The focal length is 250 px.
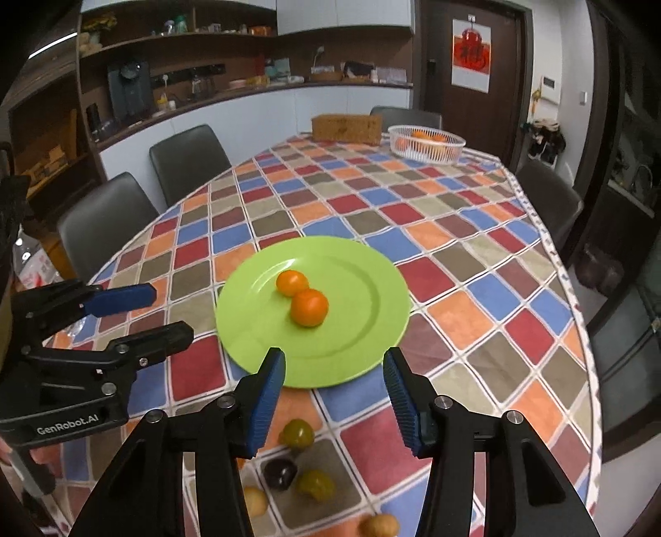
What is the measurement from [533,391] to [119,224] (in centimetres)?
109.9

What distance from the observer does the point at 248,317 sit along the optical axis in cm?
27.5

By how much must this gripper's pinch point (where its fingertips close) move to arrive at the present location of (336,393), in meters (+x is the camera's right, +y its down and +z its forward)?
(0.000, 0.064, 0.093)

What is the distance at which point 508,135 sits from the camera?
61.41 inches

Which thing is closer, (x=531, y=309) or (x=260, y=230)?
(x=531, y=309)

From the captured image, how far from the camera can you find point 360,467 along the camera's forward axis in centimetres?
17.1

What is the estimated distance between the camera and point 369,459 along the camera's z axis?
0.175 metres

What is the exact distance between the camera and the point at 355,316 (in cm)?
27.8

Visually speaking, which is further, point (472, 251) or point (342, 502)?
point (472, 251)

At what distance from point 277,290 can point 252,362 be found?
0.349 ft

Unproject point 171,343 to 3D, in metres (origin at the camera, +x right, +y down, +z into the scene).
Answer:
(-0.087, 0.031, 0.114)

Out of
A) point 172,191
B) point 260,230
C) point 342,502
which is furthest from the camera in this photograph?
point 172,191

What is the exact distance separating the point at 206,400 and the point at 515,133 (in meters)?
2.509

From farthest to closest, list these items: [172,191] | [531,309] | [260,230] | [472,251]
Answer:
[172,191], [260,230], [472,251], [531,309]

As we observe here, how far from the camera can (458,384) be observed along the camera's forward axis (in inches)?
8.59

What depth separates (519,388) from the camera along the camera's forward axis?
204 mm

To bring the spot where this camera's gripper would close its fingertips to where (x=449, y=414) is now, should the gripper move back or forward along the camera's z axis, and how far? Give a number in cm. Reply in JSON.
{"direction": "back", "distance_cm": 6.9}

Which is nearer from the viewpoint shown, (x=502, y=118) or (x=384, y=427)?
(x=384, y=427)

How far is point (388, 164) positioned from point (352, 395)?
628 mm

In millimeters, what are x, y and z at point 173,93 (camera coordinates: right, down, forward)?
(-1005, -1198, 1006)

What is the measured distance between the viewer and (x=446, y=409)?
63 millimetres

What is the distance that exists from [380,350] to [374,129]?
2.692ft

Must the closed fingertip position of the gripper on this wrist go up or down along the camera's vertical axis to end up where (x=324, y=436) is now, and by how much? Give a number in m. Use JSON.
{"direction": "down", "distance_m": 0.095}

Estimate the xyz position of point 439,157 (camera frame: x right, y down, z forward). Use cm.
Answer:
(32.5, -39.5, 67.1)

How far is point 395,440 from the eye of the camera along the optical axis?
0.612 ft

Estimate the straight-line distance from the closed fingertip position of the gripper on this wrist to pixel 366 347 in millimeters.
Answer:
116

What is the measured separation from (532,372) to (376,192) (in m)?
0.440
